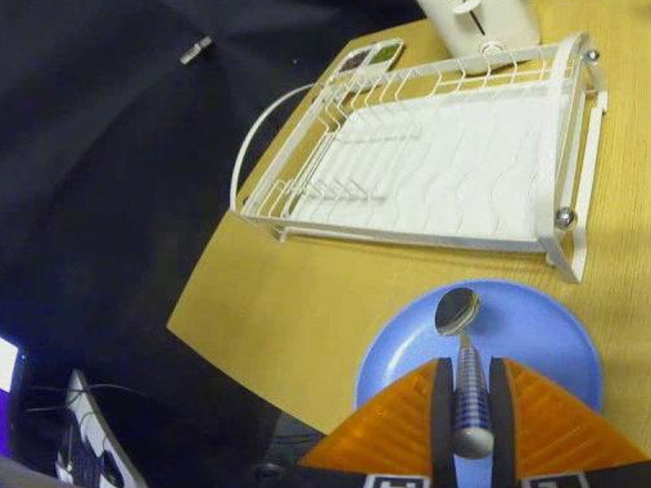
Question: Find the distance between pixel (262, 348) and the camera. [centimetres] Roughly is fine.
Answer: 51

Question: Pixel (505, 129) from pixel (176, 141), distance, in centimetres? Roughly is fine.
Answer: 89

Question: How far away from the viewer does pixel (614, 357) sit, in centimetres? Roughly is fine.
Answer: 24

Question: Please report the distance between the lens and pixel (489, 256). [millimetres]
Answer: 364

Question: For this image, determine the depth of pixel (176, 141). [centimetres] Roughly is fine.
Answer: 105

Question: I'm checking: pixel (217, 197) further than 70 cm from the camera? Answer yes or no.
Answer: Yes.

